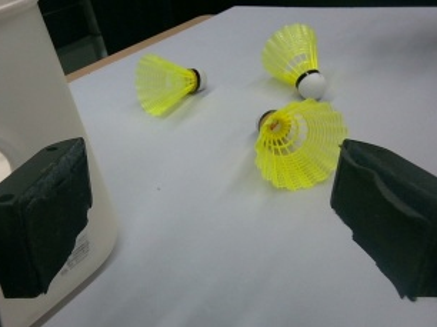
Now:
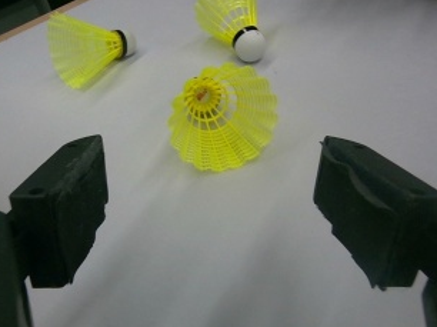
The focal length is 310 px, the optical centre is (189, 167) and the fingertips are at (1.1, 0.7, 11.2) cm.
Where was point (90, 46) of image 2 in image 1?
[170, 81]
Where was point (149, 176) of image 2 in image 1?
[229, 192]
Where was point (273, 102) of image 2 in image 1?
[343, 133]
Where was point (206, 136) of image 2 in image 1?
[279, 160]
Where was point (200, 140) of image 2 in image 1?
[275, 163]
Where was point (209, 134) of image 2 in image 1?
[281, 159]
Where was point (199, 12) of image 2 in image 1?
[266, 56]
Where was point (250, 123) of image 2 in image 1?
[320, 150]
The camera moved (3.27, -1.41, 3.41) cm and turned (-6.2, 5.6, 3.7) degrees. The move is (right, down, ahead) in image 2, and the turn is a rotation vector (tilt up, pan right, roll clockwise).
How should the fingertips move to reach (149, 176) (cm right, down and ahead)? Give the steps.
In image 1: (229, 192)
Lens distortion: small
With the camera's turn undone = (229, 192) rotated by (6.2, -5.6, -3.7) degrees = (199, 157)
Disparity in x = 199 − 149 = 50 px
Pixels from centre = 199 − 189 = 10 px
Depth = (focal length × move right − pixels from centre × move ahead) / disparity = (310 × 3.27 − 10 × 3.41) / 50 = (1013.7 − 34.1) / 50 = 979.6 / 50 = 19.6 cm
Right of the camera = (x − centre x) × depth / focal length = (149 − 189) × 19.6 / 310 = -2.5 cm
Down from the camera = (y − centre y) × depth / focal length = (176 − 167) × 19.6 / 310 = 0.6 cm
Offset = (right, down, depth) − fingertips = (-2.5, 0.6, 19.6) − (1.1, 0.7, 11.2) = (-3.6, -0.1, 8.4) cm
Between the fingers? no
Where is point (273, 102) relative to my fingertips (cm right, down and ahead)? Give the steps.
In image 1: (343, 133)
Lens distortion: small
With the camera's turn undone = (343, 133) rotated by (6.2, -5.6, -3.7) degrees = (306, 92)
Disparity in x = 306 − 273 = 33 px
Pixels from centre = 306 − 189 = 117 px
Depth = (focal length × move right − pixels from centre × move ahead) / disparity = (310 × 3.27 − 117 × 3.41) / 33 = (1013.7 − 398.97) / 33 = 614.73 / 33 = 18.6 cm
Right of the camera = (x − centre x) × depth / focal length = (273 − 189) × 18.6 / 310 = 5.0 cm
Down from the camera = (y − centre y) × depth / focal length = (102 − 167) × 18.6 / 310 = -3.9 cm
Offset = (right, down, depth) − fingertips = (5.0, -3.9, 18.6) − (1.1, 0.7, 11.2) = (3.9, -4.6, 7.4) cm
Between the fingers? no
